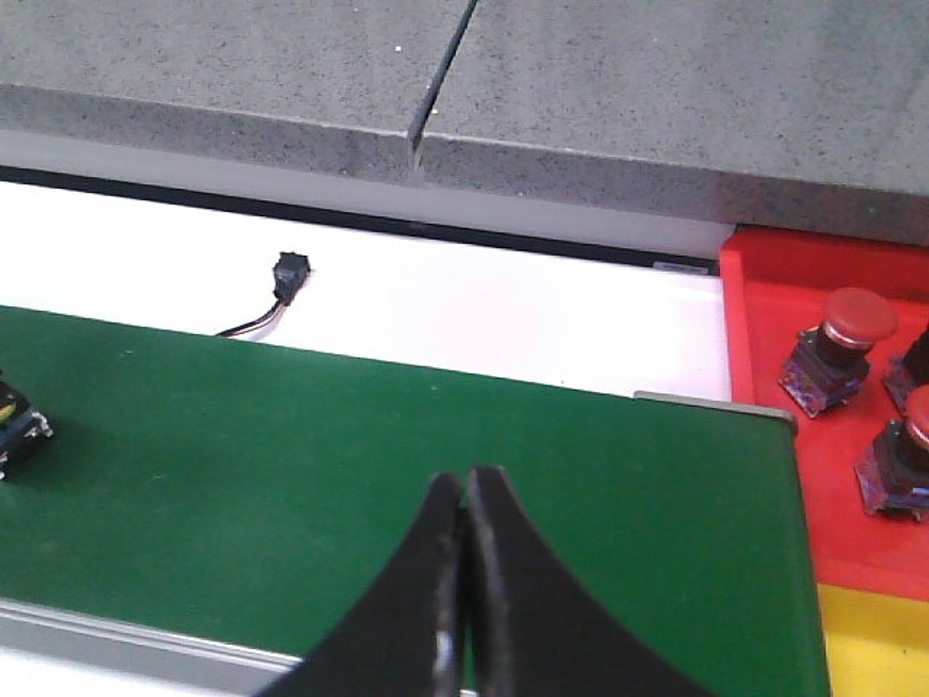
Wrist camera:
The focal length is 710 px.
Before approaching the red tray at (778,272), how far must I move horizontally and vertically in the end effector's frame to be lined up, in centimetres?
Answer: To center the red tray at (778,272) on the tool axis, the gripper moves 21.4 cm to the right and 6.5 cm down.
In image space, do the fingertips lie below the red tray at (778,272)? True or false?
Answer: True.
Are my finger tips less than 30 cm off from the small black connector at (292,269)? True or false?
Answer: false
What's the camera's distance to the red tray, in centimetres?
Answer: The red tray appears at a camera distance of 49.6 cm.
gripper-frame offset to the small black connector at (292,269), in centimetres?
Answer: The fingertips will meet the small black connector at (292,269) after a gripper-frame move of 12.2 cm to the left, 6.3 cm down and 38.1 cm forward.
